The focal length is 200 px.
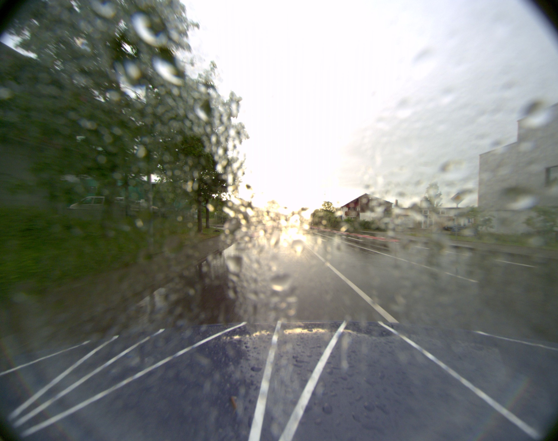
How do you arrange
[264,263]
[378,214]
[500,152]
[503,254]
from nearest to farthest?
[264,263], [503,254], [500,152], [378,214]

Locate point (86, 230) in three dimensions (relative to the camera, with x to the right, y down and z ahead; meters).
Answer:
(-8.59, 0.34, 8.67)

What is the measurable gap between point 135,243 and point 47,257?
5.50 metres

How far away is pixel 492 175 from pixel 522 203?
35.4 ft

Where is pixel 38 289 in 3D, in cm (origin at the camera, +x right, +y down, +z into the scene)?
(-494, 137, 401)

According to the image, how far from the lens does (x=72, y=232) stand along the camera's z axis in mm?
6923

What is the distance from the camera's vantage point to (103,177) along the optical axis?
504 cm

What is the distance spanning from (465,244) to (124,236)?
60.6 feet

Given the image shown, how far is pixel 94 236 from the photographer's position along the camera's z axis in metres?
7.29

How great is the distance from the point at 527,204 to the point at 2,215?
2976 cm

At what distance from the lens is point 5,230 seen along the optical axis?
509 centimetres

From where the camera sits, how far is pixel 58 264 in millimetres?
4656

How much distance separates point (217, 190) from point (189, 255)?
7133 millimetres

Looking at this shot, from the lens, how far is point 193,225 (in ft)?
69.3

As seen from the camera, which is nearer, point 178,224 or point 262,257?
point 262,257

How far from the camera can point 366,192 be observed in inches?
1878

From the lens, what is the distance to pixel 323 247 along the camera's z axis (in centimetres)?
1097

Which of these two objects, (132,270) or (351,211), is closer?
(132,270)

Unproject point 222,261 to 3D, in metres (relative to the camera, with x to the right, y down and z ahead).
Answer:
(-2.32, 1.58, 7.91)

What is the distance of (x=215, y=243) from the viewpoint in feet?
41.5

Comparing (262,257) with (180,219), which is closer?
(262,257)

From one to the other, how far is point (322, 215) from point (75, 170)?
166 feet

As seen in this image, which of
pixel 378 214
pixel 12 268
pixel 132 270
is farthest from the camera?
pixel 378 214
